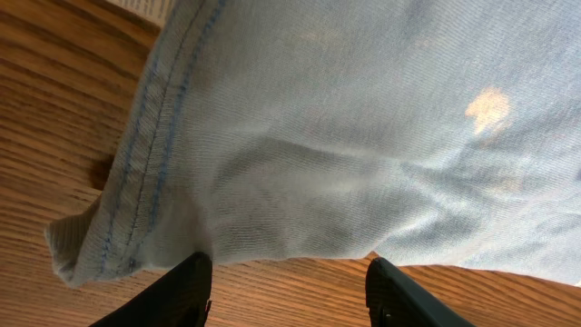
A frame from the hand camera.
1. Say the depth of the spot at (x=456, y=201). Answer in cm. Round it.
12
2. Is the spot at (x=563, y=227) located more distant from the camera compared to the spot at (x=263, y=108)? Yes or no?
Yes.
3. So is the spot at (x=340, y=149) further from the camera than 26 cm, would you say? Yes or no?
No.
